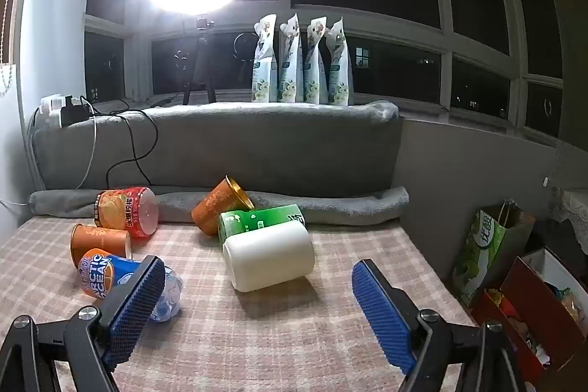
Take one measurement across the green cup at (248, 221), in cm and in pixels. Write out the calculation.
True span ≈ 12.2 cm
Endpoints: (218, 229), (299, 210)
Span in pixels = √((299 − 218)² + (229 − 210)²) = 83 px
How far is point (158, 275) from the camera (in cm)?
10.3
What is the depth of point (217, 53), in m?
1.12
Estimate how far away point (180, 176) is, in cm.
48.8
